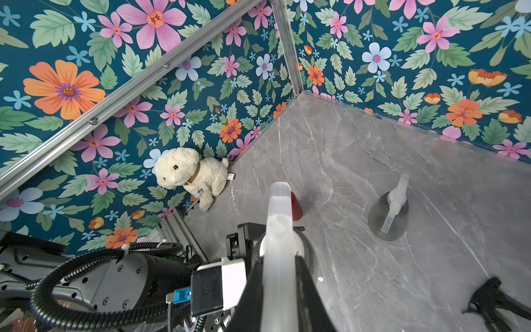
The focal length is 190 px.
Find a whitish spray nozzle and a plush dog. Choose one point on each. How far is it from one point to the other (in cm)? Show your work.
Whitish spray nozzle: pixel (397, 198), depth ≈ 33.5 cm
Plush dog: pixel (179, 168), depth ≈ 58.3 cm
Offset across the image ≈ 51.7 cm
Depth offset = 58.3 − 33.5 = 24.8 cm
Total distance = √(offset across the image² + depth offset²) = √(51.7² + 24.8²) = 57.3 cm
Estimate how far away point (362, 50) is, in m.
0.566
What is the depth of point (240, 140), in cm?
81.3
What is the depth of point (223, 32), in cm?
58.2
